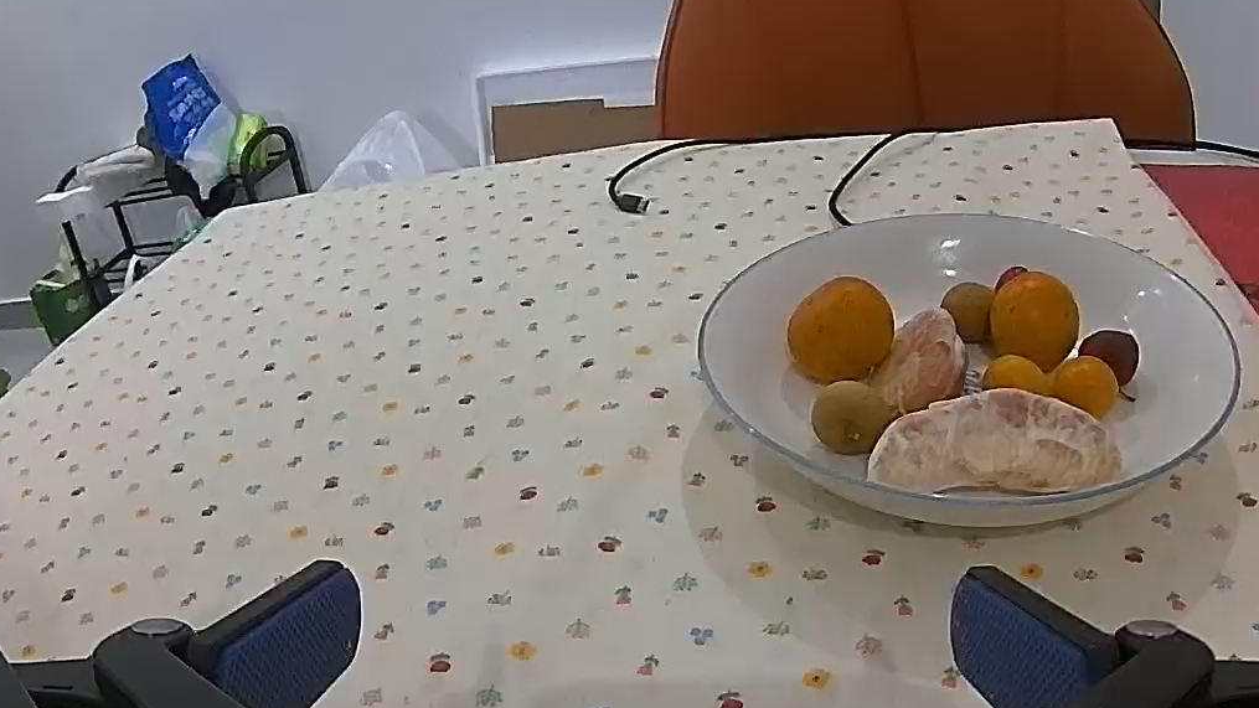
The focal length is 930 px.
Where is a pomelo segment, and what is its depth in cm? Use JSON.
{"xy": [994, 449], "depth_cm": 29.5}
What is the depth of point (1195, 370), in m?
0.306
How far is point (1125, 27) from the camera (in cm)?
68.9
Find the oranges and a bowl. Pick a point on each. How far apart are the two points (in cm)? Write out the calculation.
Oranges: at (839, 327), depth ≈ 35.1 cm
Bowl: at (1190, 325), depth ≈ 32.2 cm
Offset across the image ≈ 14.1 cm
Depth offset = 35.1 - 32.2 = 2.9 cm
Straight-line distance = √(offset across the image² + depth offset²) = √(14.1² + 2.9²) = 14.4 cm
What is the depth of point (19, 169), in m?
2.114
